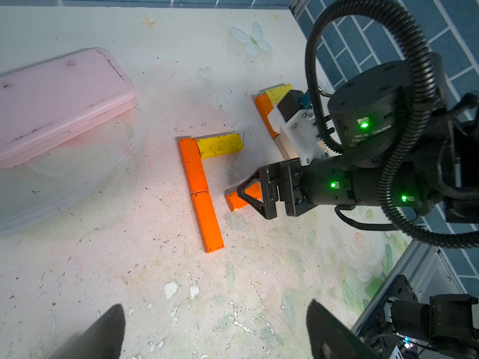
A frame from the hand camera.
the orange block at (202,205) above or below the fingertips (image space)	Above.
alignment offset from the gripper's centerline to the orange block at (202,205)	Left: 20 millimeters, then down: 72 millimeters.
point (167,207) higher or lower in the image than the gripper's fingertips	Higher.
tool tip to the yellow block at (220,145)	291 millimeters.
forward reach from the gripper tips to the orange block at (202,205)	211 millimeters.
